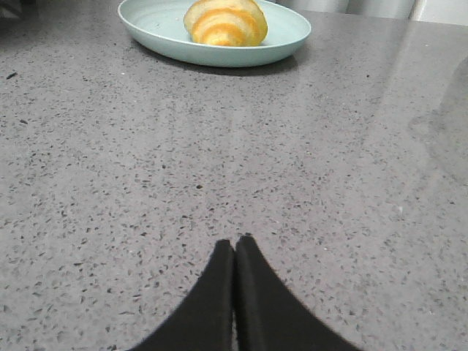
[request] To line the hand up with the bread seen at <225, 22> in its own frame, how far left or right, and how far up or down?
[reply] 0.7 centimetres left, then 8.0 centimetres up
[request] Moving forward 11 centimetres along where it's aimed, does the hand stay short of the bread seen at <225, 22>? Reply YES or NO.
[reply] YES
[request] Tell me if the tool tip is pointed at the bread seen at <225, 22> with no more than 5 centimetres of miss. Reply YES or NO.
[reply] NO
